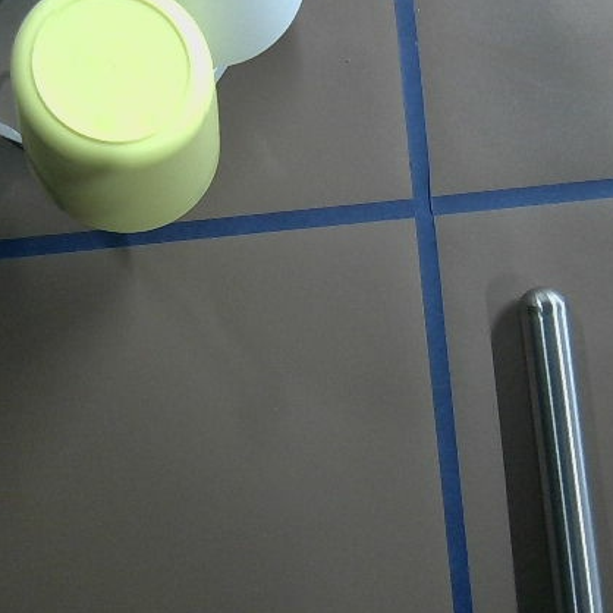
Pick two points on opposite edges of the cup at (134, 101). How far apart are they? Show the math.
Real span ≈ 5.5 cm
Endpoints: (20, 117), (214, 90)
Span in pixels = √((214 - 20)² + (117 - 90)²) = 196 px
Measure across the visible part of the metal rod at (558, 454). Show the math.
Real span ≈ 1.9 cm
Endpoints: (541, 457), (582, 452)
Span in pixels = √((582 - 541)² + (457 - 452)²) = 41 px
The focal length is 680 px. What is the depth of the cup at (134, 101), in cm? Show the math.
Depth = focal length · real span / span in pixels = 680 · 5.5 / 196 = 19.1 cm
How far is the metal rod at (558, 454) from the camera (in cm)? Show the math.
Depth = focal length · real span / span in pixels = 680 · 1.9 / 41 = 31.5 cm
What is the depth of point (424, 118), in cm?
34.9
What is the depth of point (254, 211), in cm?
35.0
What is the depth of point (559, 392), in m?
0.333
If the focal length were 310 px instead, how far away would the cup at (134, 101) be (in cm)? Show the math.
Depth = focal length · real span / span in pixels = 310 · 5.5 / 196 = 8.7 cm
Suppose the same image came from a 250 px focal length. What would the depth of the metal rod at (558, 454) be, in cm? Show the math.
Depth = focal length · real span / span in pixels = 250 · 1.9 / 41 = 11.6 cm
